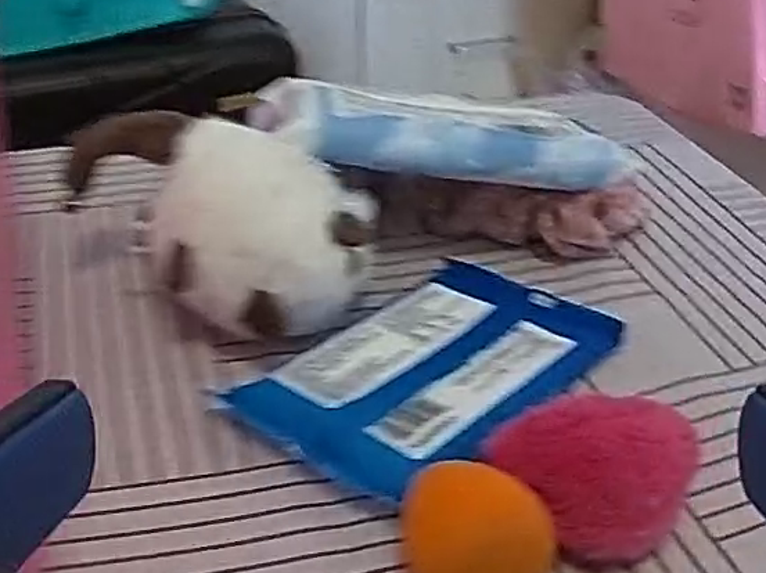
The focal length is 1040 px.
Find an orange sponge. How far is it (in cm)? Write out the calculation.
Pixel: (474, 525)
Edges: (403, 540), (556, 540)
Apparent size = 556 - 403 = 153 px
True size ~ 4.2 cm
Depth = focal length * true size / apparent size = 1040 * 4.2 / 153 = 28.5 cm
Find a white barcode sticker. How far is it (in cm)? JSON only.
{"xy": [420, 425], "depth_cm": 32.4}
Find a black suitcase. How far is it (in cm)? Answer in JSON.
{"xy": [212, 62], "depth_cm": 107.5}
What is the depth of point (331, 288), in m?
0.367
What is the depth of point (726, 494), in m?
0.313
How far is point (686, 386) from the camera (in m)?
0.368
